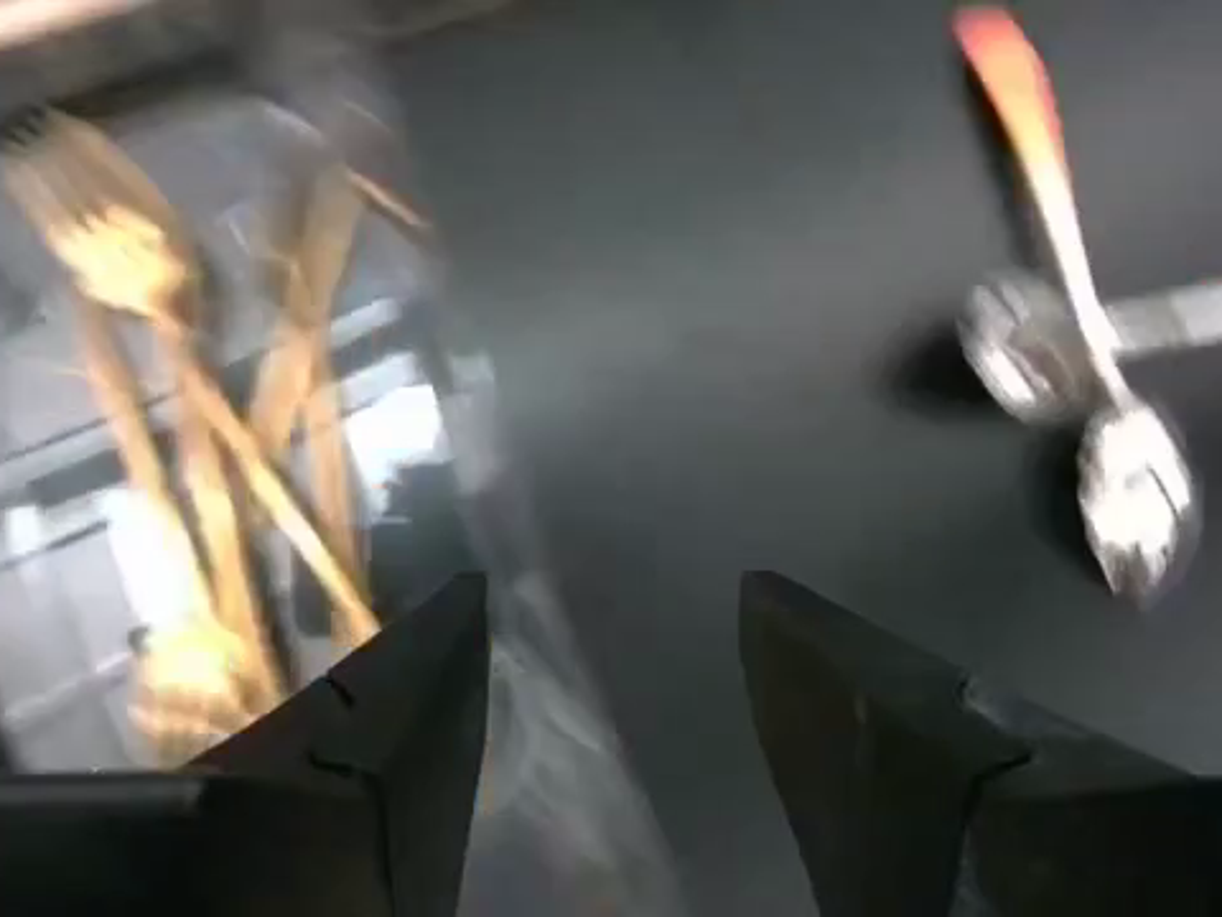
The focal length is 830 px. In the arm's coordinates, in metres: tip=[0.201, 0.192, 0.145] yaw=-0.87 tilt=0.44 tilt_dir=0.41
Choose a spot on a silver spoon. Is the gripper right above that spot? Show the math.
Silver spoon: pixel (1136, 485)
Going straight down, the gripper lands at: (513, 562)
Gap right in the image ≈ 0.211 m
Gap up in the image ≈ 0.024 m
Image right, in the arm's axes = (cos(yaw), sin(yaw)) = (cos(-0.87), sin(-0.87)) = (0.645, -0.764)
Image up, in the arm's axes = (-sin(yaw), cos(yaw)) = (0.764, 0.645)
Move = gap right · image right + gap up · image up = 0.211 · (0.645, -0.764) + 0.024 · (0.764, 0.645) = (0.154, -0.146) m
Goal = tip + move = (0.201, 0.192) + (0.154, -0.146) = (0.355, 0.046) m
Length of the move = √(0.154² + (-0.146)²) = 0.212 m
Lined up (within 0.02 m)? 0.212 ≥ 0.02, so no
